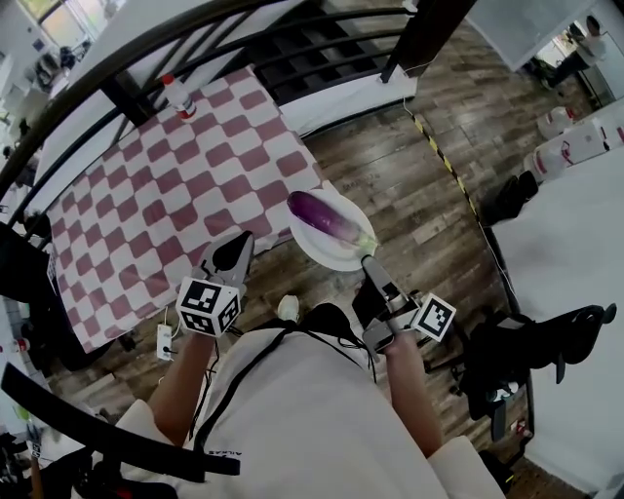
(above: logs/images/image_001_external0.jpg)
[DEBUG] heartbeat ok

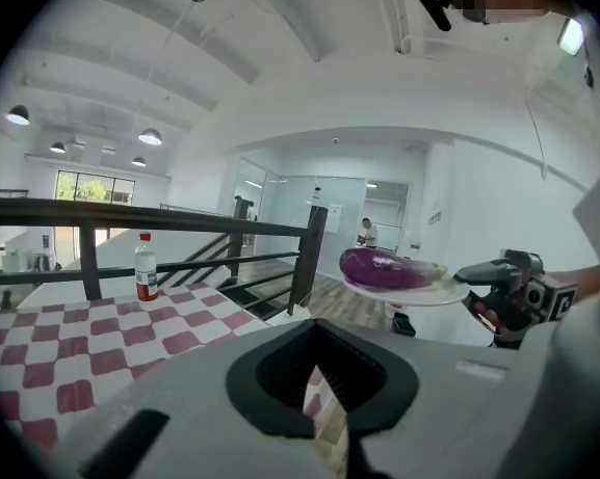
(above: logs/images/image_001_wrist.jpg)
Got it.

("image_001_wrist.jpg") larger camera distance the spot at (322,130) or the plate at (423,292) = The spot at (322,130).
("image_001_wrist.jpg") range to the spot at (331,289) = 293 centimeters.
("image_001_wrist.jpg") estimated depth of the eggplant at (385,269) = 15 centimeters.
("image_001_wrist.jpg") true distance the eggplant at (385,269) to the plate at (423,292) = 6 centimeters.
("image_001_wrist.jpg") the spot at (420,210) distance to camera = 262 centimeters.
